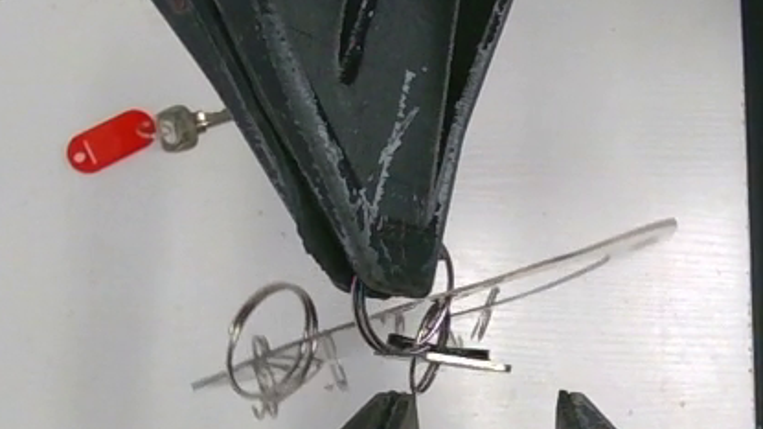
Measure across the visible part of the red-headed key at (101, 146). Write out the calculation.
Real span ~ 4.9 cm
Opposite edges: (69, 163), (152, 121)
Span in the image = sqrt((152 - 69)**2 + (163 - 121)**2) = 93 px
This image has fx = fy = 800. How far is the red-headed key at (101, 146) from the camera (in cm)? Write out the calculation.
Distance from the camera = focal length * real span / span in the image = 800 * 4.9 / 93 = 42.2 cm
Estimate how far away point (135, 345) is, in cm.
41.8
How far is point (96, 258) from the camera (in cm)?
42.1
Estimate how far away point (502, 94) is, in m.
0.450
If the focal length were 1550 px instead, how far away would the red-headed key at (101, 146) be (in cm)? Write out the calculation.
Distance from the camera = focal length * real span / span in the image = 1550 * 4.9 / 93 = 81.7 cm
